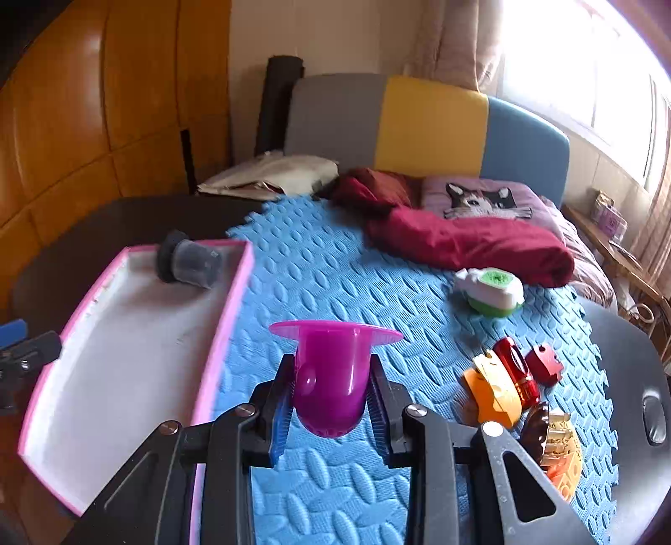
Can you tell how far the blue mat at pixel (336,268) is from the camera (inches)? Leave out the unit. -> 11.5
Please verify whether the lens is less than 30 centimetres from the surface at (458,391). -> yes
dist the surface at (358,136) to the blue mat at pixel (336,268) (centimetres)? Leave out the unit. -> 74.8
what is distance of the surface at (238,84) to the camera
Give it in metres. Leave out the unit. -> 0.995
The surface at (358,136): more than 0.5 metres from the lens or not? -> yes
